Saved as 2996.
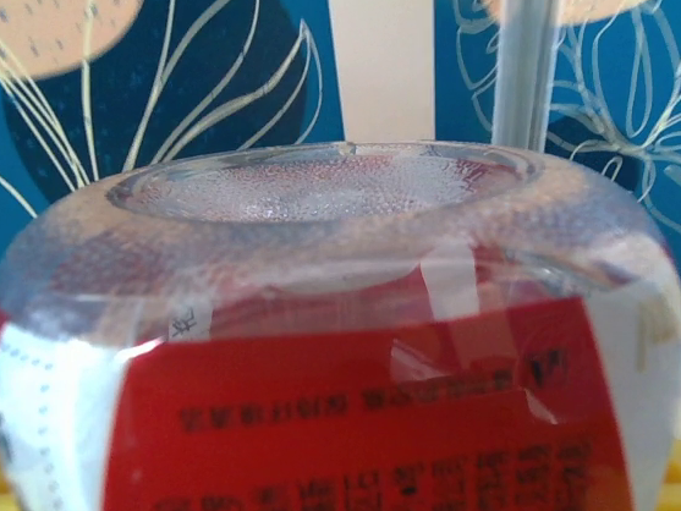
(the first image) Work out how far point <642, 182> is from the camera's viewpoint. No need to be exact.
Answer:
approx. 45 centimeters
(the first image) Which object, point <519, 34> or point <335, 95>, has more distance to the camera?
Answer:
point <519, 34>
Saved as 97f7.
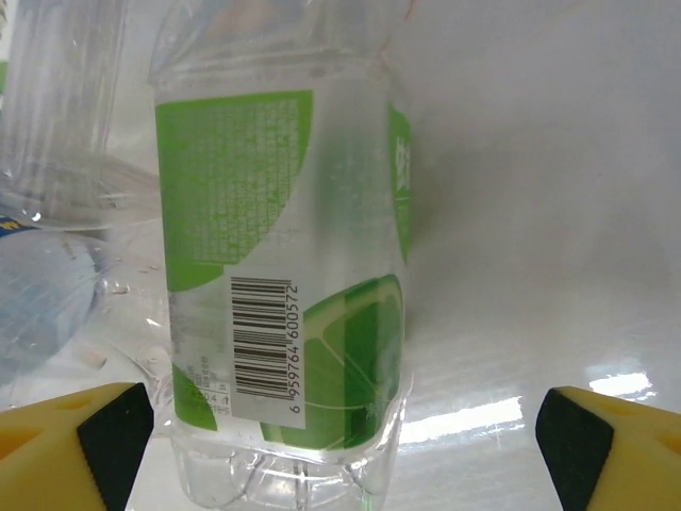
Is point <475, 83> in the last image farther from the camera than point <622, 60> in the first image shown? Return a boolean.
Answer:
false
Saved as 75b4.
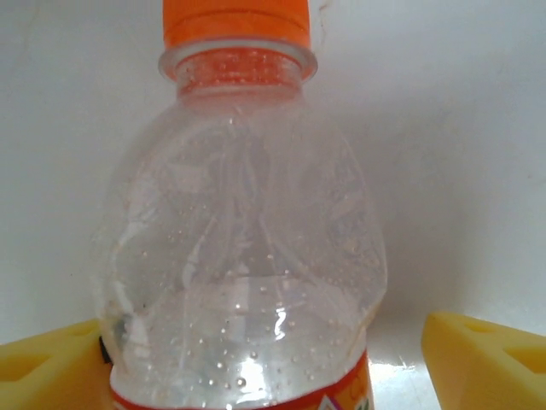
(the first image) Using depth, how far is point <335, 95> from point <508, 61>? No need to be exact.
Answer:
approx. 22 centimeters
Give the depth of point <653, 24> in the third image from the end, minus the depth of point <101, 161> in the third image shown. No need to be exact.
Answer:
28 centimeters
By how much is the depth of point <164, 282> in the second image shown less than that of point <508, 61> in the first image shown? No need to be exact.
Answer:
29 centimeters
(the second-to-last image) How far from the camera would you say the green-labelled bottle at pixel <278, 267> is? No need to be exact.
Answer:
approx. 8 centimeters
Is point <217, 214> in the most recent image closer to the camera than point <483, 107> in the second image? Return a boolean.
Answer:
true
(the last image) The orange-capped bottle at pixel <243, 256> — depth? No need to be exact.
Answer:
approx. 7 centimeters
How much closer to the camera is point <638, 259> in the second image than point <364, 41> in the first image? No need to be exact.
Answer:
20 centimeters
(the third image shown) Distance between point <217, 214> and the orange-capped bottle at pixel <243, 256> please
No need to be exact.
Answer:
approx. 1 centimeter
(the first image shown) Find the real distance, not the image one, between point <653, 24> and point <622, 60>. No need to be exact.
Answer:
approx. 3 centimeters
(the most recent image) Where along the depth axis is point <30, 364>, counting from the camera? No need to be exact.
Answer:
approx. 7 centimeters
